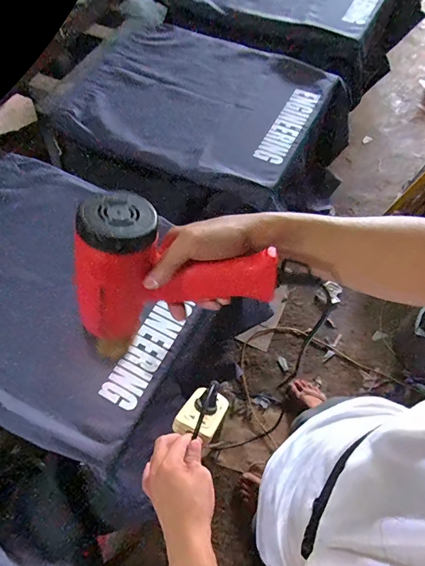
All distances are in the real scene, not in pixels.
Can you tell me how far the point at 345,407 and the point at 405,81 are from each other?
2326 millimetres

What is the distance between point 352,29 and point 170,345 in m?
0.958

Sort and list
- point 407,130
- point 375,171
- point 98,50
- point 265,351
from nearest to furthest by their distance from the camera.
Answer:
point 98,50 < point 265,351 < point 375,171 < point 407,130

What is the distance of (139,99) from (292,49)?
477 millimetres

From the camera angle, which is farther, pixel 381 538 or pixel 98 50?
pixel 98 50

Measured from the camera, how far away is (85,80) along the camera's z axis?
90.1cm

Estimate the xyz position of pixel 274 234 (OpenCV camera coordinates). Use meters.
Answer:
(0.061, -0.048, 0.356)

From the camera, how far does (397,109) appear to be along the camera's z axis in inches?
83.53

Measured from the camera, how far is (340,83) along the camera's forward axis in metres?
0.870

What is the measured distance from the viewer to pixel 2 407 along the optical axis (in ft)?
1.808

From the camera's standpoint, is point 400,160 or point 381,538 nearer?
point 381,538

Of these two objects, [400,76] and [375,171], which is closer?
[375,171]

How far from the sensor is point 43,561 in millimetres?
497

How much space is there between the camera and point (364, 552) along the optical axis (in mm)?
272

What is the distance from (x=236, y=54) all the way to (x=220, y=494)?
1334 mm

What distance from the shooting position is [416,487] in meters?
0.275

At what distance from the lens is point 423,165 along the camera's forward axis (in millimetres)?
1952

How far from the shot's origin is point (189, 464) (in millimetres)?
448

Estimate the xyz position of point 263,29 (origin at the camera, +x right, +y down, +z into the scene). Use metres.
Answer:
(0.142, -0.703, 1.009)

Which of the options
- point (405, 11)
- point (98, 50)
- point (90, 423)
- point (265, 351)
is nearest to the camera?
point (90, 423)

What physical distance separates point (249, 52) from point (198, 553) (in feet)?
3.371

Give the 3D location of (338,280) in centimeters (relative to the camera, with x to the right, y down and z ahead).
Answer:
(13.2, -0.2, 38.3)

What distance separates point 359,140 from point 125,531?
6.523ft
